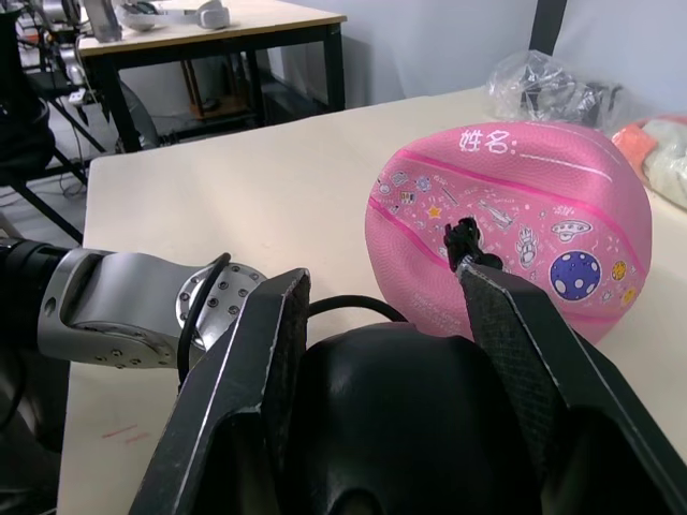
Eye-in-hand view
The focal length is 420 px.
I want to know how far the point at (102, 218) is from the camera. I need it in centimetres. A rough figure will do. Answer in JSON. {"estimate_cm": 49}
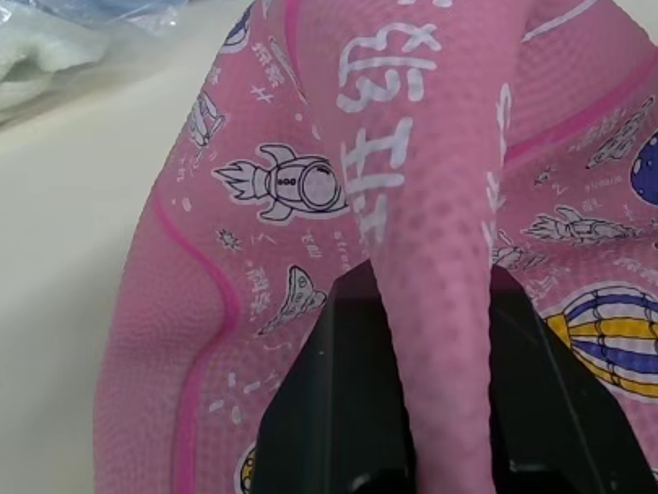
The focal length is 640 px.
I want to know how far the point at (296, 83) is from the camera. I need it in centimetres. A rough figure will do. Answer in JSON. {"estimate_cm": 11}
